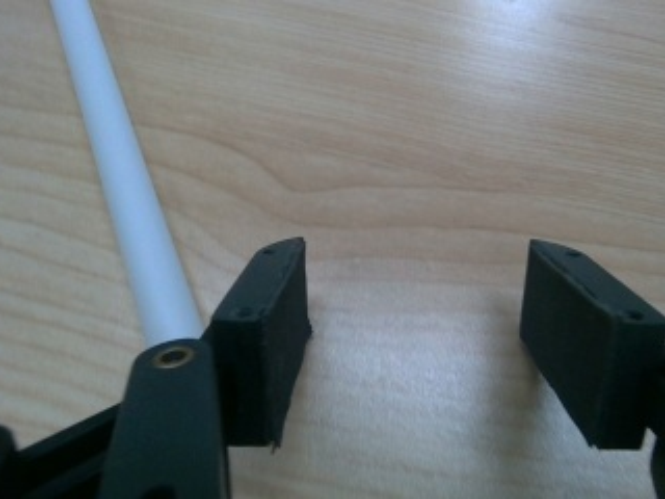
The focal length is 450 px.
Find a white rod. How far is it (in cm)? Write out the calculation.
Location: (125, 188)
Edge pixels: (100, 175), (144, 163)
Span in the image = √((144 - 100)² + (175 - 163)²) = 46 px
Physical span ≈ 1.2 cm
Depth = focal length · physical span / span in the image = 450 · 1.2 / 46 = 11.7 cm
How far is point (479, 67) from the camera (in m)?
0.160
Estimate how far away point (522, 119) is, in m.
0.148
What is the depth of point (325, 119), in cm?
14.5
